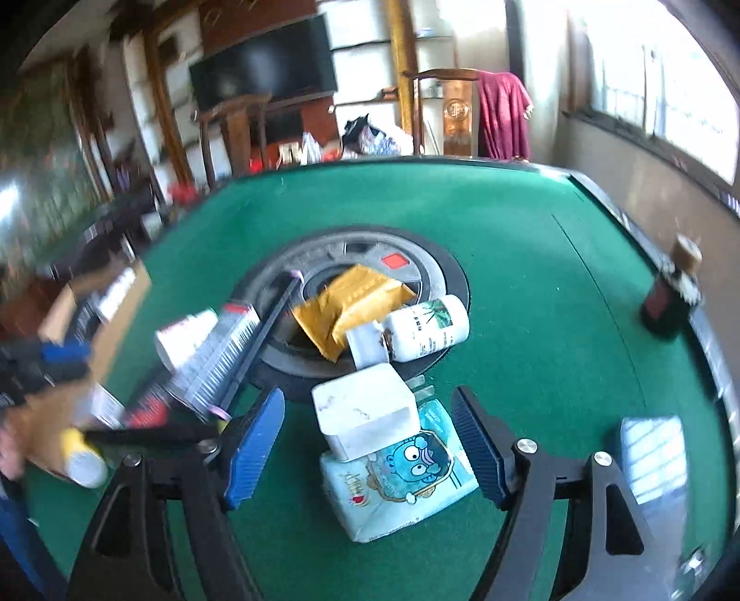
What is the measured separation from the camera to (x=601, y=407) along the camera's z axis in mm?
141

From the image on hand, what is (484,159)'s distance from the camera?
0.50 m

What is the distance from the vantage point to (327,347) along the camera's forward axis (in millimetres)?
190

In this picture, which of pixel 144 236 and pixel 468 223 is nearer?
pixel 468 223

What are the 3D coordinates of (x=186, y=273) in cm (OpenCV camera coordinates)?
(-24.0, -5.3, 32.4)

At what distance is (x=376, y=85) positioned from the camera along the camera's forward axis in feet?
5.16

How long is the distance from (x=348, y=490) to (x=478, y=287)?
19.4cm

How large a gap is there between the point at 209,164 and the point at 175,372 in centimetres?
94.6

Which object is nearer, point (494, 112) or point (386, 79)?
point (494, 112)

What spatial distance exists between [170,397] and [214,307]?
0.373 ft

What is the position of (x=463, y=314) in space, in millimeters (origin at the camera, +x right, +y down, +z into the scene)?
(62, 1, 176)

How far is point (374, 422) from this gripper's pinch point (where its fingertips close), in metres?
0.02

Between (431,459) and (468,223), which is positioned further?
(468,223)

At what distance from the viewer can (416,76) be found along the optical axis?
0.88 meters

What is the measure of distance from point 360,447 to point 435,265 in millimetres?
190

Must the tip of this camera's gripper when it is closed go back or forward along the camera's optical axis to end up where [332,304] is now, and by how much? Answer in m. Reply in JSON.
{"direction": "forward", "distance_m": 0.073}

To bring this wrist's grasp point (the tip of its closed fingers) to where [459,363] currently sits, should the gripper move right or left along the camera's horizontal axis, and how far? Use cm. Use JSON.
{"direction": "right", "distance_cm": 6.3}

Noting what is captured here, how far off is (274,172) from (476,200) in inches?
18.61

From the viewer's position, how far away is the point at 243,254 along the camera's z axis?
1.085 ft

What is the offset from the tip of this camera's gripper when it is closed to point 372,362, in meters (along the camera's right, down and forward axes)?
(0.002, -0.006, 0.046)

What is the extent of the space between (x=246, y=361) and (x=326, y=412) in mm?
99

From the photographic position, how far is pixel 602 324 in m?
0.19

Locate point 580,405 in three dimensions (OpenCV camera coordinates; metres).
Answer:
(0.146, 0.063, 0.147)

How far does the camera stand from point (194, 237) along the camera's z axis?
0.40 meters

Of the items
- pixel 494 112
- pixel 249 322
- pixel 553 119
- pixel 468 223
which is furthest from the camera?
pixel 553 119

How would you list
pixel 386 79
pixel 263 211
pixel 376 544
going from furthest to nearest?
1. pixel 386 79
2. pixel 263 211
3. pixel 376 544

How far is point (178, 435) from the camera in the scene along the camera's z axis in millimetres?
149
